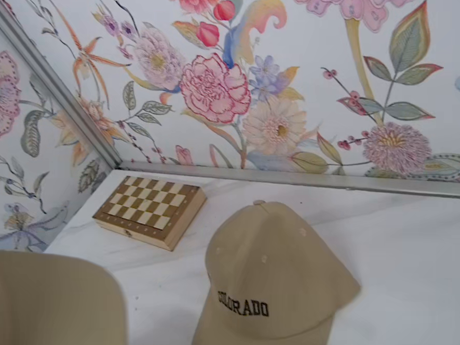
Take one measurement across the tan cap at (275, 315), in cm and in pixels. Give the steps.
Actual size ≈ 15.1 cm
Edge pixels: (210, 282), (326, 342)
Size in the image = √((326 - 210)² + (342 - 282)²) = 131 px
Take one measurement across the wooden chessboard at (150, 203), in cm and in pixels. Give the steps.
Actual size ≈ 13.1 cm
Edge pixels: (138, 239), (159, 179)
Size in the image = √((159 - 138)² + (239 - 179)²) = 64 px
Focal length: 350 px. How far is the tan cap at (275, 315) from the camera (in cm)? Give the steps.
Distance from the camera = focal length · actual size / size in the image = 350 · 15.1 / 131 = 40.3 cm
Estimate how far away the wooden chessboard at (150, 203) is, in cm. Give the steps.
Distance from the camera = focal length · actual size / size in the image = 350 · 13.1 / 64 = 71.6 cm
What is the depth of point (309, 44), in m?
0.469
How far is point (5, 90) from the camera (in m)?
0.783
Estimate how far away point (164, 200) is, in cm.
66.9
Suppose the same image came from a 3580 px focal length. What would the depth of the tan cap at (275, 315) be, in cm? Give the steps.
Distance from the camera = focal length · actual size / size in the image = 3580 · 15.1 / 131 = 412.7 cm
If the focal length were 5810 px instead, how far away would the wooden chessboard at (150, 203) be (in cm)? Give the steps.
Distance from the camera = focal length · actual size / size in the image = 5810 · 13.1 / 64 = 1189.2 cm
